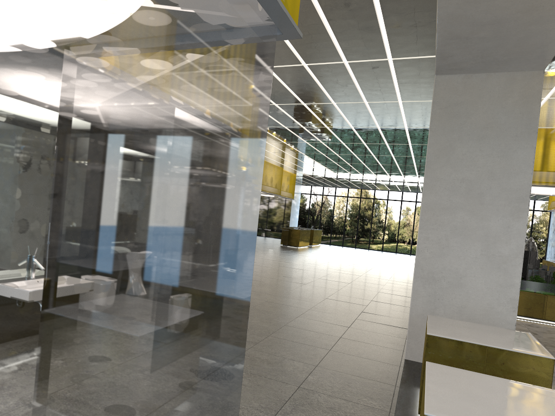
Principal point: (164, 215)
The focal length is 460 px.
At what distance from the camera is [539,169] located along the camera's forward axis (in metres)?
14.1

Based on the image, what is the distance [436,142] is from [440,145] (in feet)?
0.31

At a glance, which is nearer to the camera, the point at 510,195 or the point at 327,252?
the point at 510,195

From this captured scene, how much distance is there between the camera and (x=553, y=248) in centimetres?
3658

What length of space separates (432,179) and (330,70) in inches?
138

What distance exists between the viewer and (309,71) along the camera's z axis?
10.9 metres

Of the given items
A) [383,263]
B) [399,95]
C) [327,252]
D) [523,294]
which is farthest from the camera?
[327,252]

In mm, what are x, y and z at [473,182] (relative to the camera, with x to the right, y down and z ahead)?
(5536, -578, 8288)

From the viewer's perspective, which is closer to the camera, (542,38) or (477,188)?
(542,38)

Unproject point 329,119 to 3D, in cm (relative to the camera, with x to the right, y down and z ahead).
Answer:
(563, -325, 1583)

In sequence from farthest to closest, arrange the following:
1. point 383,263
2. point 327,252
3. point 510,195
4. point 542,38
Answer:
point 327,252 > point 383,263 > point 510,195 > point 542,38

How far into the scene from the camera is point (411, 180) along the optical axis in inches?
1291

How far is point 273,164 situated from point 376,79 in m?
20.3

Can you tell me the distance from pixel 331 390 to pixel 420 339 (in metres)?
3.03

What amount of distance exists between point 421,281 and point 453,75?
12.6ft

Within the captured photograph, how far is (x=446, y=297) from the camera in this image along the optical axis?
8.45 meters

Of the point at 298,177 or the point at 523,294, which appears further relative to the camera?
the point at 298,177

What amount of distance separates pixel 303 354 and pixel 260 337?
42.2 inches

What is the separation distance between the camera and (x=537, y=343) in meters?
5.95

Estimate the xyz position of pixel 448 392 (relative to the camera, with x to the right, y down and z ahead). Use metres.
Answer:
(2.33, 1.46, 3.81)

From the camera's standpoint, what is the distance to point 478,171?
826cm

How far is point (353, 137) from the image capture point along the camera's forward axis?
732 inches

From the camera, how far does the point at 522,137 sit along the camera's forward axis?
26.1 feet
